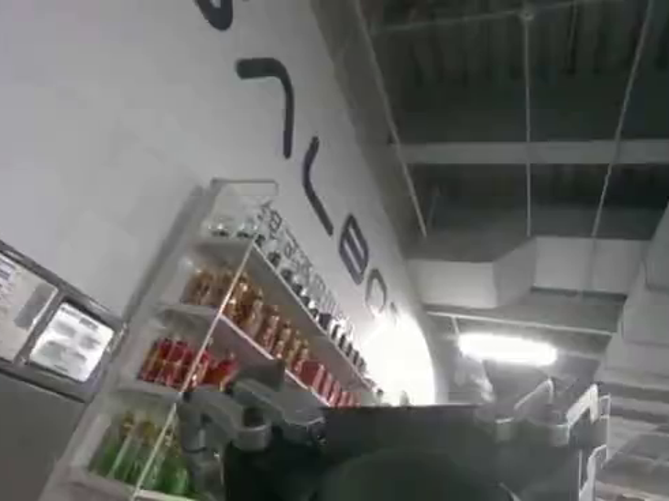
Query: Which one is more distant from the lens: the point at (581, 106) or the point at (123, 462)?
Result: the point at (581, 106)
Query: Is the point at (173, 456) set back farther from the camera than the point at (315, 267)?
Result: no
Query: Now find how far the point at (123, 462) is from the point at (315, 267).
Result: approximately 1.96 m
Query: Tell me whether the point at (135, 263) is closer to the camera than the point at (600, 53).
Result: yes
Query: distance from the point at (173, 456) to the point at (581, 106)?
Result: approximately 3.78 m
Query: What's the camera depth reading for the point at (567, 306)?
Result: approximately 5.59 m
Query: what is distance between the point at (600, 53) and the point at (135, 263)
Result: approximately 3.66 m
